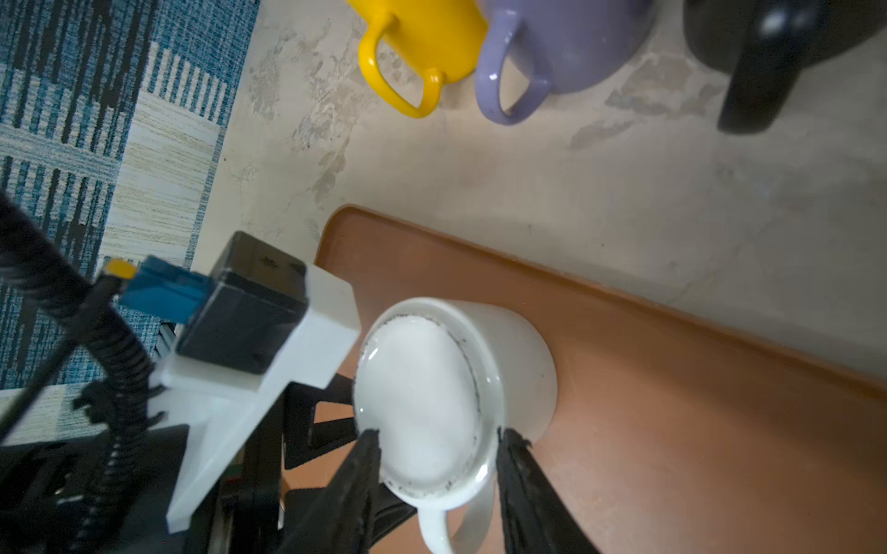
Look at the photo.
Query: To swap the black mug at (756, 39) and the purple mug at (568, 41), which way should someone at the camera slide the black mug at (756, 39), right or left?
Result: left
Query: If the purple mug at (568, 41) were nudged slightly to the left from the camera's view, would the purple mug at (568, 41) and the black mug at (756, 39) end up further apart or closer together?
Result: further apart
Query: Towing the black mug at (756, 39) and the purple mug at (568, 41) away from the lens together, is the purple mug at (568, 41) the trailing one?
Result: no
